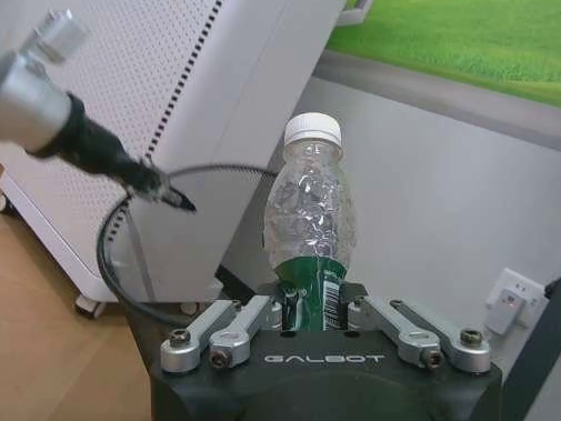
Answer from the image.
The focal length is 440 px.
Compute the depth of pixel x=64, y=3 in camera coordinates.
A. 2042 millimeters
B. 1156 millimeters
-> B
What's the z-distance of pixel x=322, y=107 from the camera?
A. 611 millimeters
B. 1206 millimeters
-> B
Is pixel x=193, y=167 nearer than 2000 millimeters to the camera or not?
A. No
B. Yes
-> B
